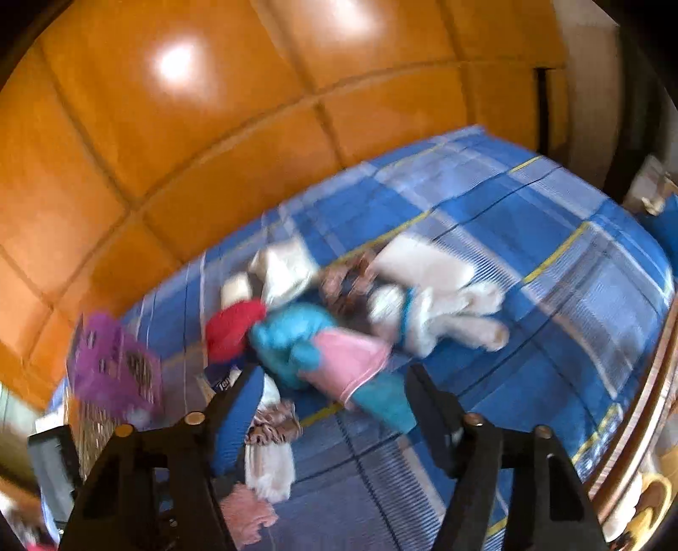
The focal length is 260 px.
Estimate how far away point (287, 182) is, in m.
0.45
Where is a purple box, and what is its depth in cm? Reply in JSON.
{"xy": [114, 371], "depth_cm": 20.5}
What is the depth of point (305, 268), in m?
0.28
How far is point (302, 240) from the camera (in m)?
0.35
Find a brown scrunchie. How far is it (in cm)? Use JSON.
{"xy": [356, 268], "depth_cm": 25.8}
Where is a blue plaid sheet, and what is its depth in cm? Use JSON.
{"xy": [359, 490], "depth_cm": 14.8}
